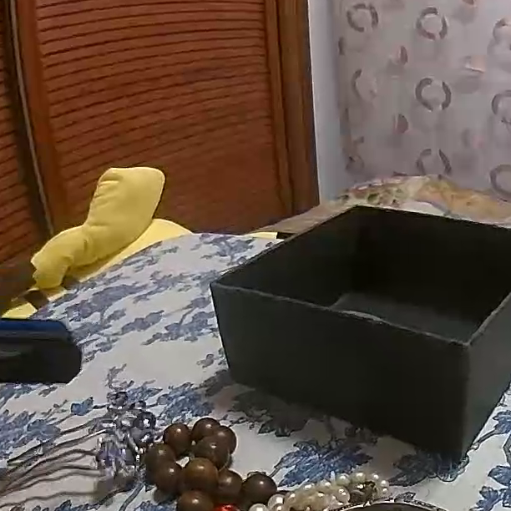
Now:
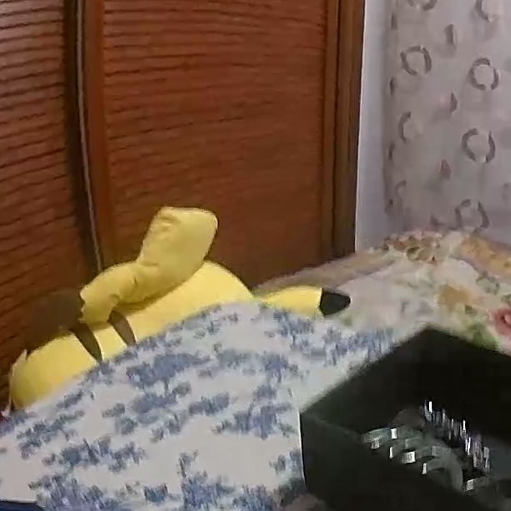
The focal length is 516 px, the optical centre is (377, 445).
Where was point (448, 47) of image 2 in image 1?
[394, 0]
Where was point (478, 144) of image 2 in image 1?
[433, 92]
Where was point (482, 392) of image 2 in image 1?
[420, 265]
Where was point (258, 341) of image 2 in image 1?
[196, 263]
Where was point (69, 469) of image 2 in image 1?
[2, 402]
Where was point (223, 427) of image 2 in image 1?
[153, 339]
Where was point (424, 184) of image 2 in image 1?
[383, 138]
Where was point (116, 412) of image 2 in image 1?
hidden
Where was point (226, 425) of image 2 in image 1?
[157, 336]
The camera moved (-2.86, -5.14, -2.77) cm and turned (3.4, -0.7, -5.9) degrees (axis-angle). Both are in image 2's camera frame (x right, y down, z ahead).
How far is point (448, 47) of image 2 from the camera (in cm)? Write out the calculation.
Match in image 1: (394, 0)
Lens distortion: too large to triangulate
Estimated depth ≈ 165.8 cm
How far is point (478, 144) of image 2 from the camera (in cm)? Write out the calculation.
Match in image 1: (433, 92)
Lens distortion: too large to triangulate
Estimated depth ≈ 185.9 cm
